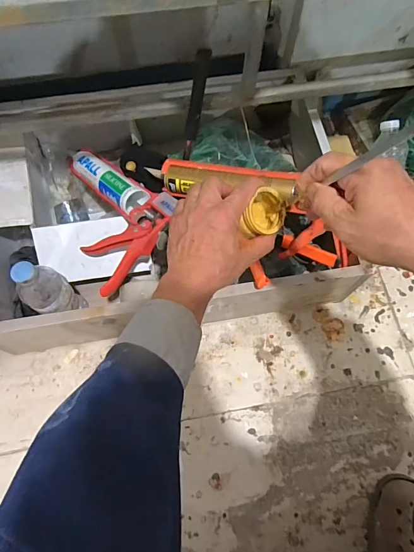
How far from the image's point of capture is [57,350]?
68.4cm

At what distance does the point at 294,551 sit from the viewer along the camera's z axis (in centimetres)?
57.8

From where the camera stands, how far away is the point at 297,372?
67.6 centimetres

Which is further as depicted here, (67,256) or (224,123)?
(224,123)

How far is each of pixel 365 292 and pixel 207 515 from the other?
48.9 cm

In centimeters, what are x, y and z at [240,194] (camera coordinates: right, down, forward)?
(3.6, -8.7, 39.8)

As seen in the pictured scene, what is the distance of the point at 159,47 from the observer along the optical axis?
0.770 meters

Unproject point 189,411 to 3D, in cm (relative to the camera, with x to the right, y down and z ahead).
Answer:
(-3.0, 23.7, 65.0)

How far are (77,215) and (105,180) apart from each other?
0.106 metres

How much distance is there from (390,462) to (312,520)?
162 millimetres

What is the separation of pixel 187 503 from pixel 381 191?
55.9cm

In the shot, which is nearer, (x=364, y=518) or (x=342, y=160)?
(x=342, y=160)

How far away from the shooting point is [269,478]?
614 mm

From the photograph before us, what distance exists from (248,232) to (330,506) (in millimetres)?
480

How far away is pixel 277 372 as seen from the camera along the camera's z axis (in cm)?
67.6

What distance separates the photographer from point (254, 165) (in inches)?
28.19

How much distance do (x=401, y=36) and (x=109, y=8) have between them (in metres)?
0.650

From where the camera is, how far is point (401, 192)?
28.6cm

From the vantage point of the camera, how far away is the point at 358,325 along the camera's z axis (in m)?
0.711

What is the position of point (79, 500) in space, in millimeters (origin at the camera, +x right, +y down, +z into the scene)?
(-77, 135, 223)

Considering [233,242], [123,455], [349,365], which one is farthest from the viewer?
[349,365]

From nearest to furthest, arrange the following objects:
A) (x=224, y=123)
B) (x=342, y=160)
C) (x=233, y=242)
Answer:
(x=342, y=160) → (x=233, y=242) → (x=224, y=123)

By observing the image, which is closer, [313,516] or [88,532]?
[88,532]
